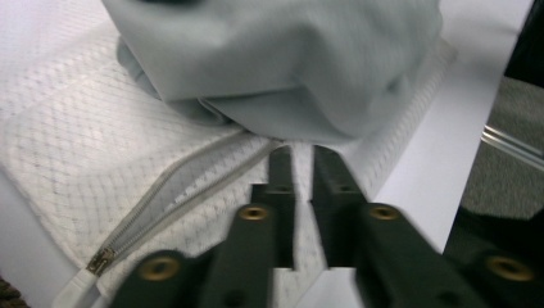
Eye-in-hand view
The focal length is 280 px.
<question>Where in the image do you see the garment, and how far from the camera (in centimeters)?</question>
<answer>column 276, row 58, 12.8 centimetres</answer>
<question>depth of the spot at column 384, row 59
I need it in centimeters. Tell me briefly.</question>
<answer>The spot at column 384, row 59 has a depth from the camera of 13.6 centimetres.</answer>
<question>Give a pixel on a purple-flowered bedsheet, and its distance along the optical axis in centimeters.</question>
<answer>This photo doesn't show any purple-flowered bedsheet.</answer>
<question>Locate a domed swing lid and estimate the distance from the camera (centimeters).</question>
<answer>I can't spot any domed swing lid.</answer>
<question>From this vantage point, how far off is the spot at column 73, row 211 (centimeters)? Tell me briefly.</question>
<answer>The range from the camera to the spot at column 73, row 211 is 13.7 centimetres.</answer>
